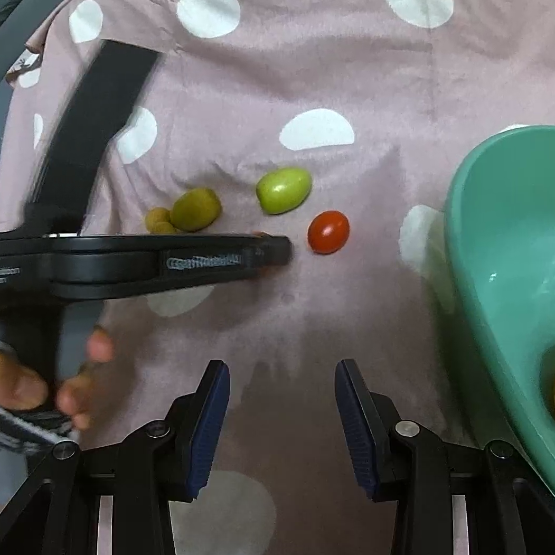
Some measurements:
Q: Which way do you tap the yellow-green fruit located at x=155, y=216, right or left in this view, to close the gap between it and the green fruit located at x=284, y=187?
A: Right.
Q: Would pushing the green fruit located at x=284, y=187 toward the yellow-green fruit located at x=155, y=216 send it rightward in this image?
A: No.
